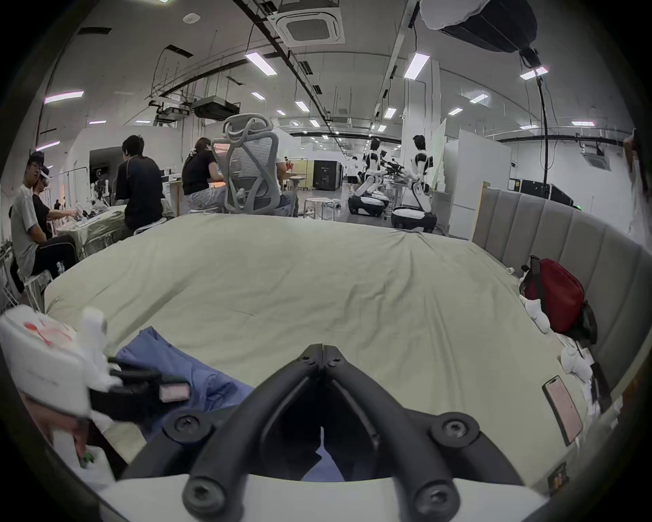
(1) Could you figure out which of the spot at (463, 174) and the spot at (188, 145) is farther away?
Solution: spot at (188, 145)
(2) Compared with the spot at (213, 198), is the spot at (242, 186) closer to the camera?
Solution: Yes
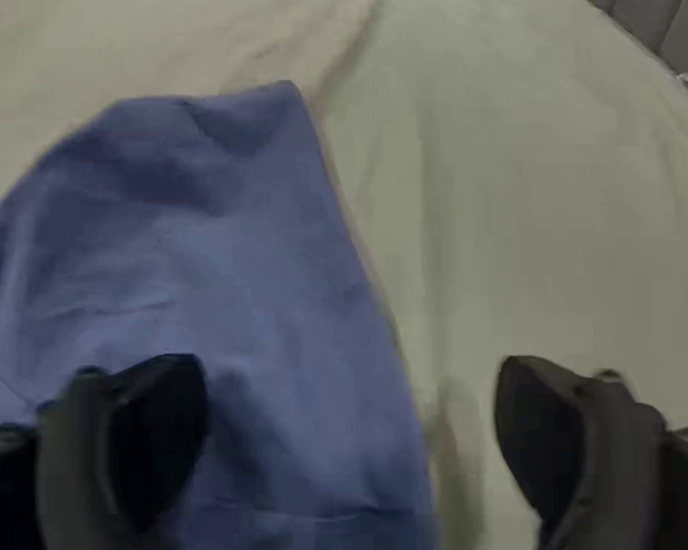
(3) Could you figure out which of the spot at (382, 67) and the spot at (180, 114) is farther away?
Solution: spot at (382, 67)
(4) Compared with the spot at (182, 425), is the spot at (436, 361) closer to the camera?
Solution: No
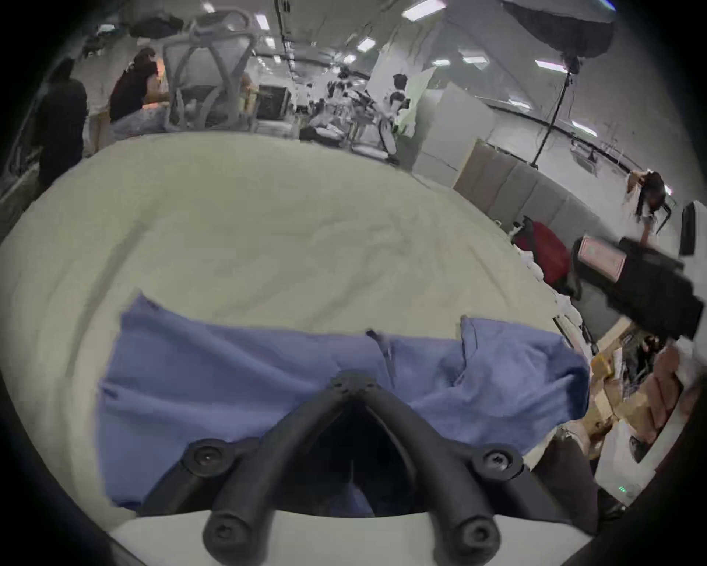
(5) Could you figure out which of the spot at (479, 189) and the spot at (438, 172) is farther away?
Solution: spot at (438, 172)
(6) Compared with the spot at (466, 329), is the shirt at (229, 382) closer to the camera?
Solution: Yes
